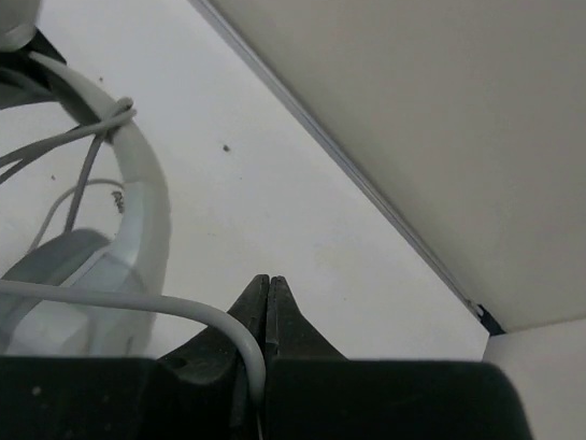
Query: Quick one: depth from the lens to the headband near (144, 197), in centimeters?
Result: 19.9 cm
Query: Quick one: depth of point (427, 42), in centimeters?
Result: 54.6 cm
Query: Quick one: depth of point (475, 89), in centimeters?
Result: 54.8 cm
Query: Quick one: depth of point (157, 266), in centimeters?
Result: 20.4 cm
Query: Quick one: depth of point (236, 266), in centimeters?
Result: 52.1 cm
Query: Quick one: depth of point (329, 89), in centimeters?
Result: 67.2 cm
